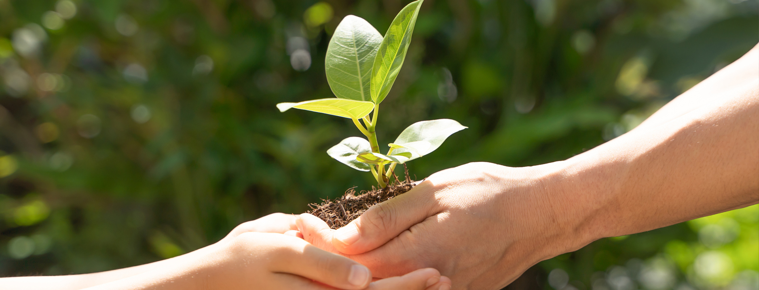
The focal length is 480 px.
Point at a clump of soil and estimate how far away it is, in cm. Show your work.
Position in the image: (357, 202)
Endpoints: (308, 213), (414, 181)
Apparent size = sqrt((414 - 308)**2 + (213 - 181)**2) = 111 px
Real size ~ 7.7 cm
Distance from the camera = focal length * real size / apparent size = 480 * 7.7 / 111 = 33.3 cm
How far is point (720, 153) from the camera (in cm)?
28.0
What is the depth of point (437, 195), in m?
0.31
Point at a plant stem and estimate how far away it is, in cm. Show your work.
Position in the image: (375, 146)
Endpoints: (374, 106), (381, 187)
Apparent size = sqrt((381 - 374)**2 + (187 - 106)**2) = 81 px
Real size ~ 5.2 cm
Distance from the camera = focal length * real size / apparent size = 480 * 5.2 / 81 = 30.8 cm
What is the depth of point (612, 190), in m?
0.30
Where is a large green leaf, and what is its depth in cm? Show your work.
Position in the image: (332, 107)
Endpoints: (277, 105), (373, 108)
Apparent size = sqrt((373 - 277)**2 + (108 - 105)**2) = 96 px
Real size ~ 5.2 cm
Distance from the camera = focal length * real size / apparent size = 480 * 5.2 / 96 = 26.0 cm
